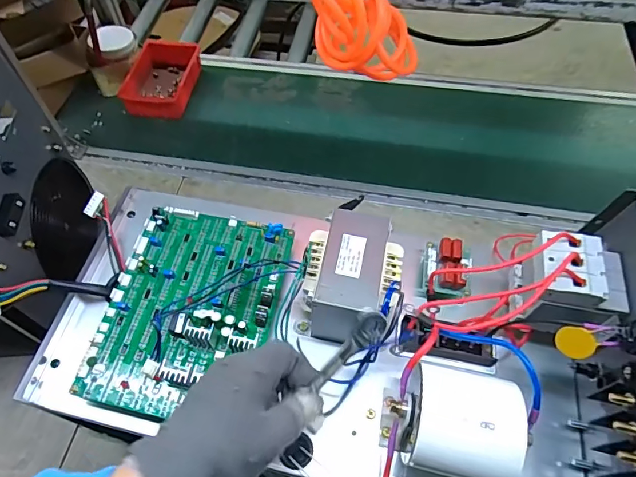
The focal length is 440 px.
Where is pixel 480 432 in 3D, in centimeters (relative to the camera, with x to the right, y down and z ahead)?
(11.2, 13.4, 31.8)

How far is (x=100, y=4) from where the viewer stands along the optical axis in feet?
3.00

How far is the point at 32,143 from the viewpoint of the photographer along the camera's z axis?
54.6 cm

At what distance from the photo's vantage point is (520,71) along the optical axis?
1.02m

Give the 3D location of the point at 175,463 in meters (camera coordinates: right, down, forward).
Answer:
(-0.082, 0.129, 0.247)

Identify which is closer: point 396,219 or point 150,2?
point 396,219

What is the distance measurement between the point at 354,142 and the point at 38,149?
562 millimetres

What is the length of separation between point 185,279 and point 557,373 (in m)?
0.36

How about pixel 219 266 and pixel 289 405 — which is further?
pixel 219 266

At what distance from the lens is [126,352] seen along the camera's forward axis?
0.40 meters

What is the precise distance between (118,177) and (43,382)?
0.53m

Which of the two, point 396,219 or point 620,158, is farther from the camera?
point 620,158

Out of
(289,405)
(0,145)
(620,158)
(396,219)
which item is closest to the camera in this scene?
(289,405)

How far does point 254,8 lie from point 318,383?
104.3 centimetres

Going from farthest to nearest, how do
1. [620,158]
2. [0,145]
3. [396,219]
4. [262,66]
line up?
[262,66]
[620,158]
[396,219]
[0,145]

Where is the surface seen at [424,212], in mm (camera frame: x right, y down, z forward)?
(184, -46, 795)

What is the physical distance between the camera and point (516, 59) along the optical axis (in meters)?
1.04

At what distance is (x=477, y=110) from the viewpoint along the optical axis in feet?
3.14

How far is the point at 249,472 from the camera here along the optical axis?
10.42 inches

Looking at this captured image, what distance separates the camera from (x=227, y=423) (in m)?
0.26

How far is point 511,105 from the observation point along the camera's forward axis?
0.97 m

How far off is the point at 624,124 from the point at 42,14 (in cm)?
118.5

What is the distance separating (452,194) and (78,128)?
76.7cm
